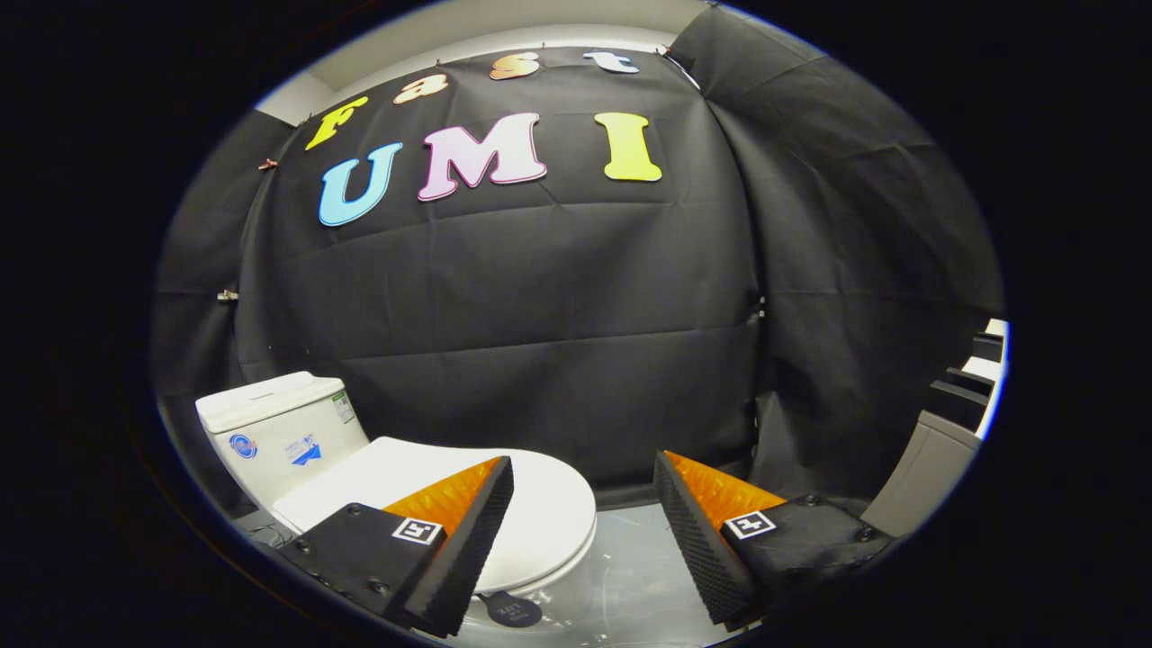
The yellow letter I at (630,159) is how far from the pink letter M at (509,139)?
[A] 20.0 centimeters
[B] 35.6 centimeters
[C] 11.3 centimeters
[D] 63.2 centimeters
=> [B]
